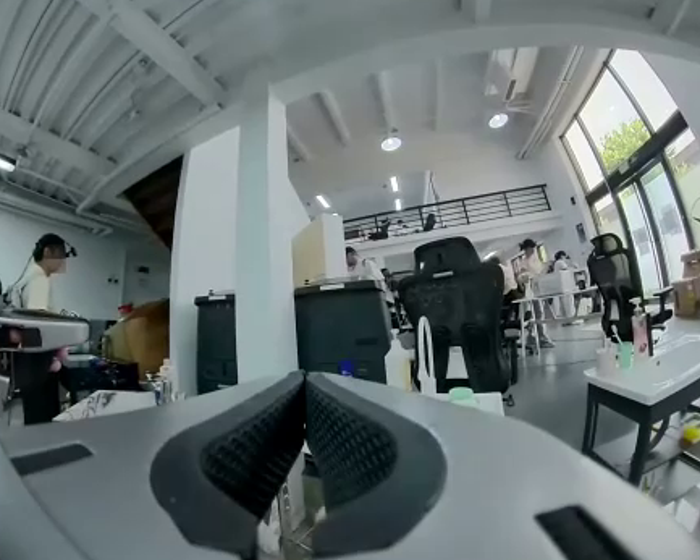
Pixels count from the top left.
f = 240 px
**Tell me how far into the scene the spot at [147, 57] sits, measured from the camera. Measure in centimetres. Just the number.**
90.3

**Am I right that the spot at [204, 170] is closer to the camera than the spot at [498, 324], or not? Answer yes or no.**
no

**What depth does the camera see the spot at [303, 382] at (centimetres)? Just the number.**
10.3

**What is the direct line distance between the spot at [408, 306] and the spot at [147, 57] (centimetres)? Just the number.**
238.3

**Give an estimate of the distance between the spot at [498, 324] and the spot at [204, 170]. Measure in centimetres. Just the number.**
241.6

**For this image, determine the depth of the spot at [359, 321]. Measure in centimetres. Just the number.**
132.5

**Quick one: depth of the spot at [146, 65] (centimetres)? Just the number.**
95.2

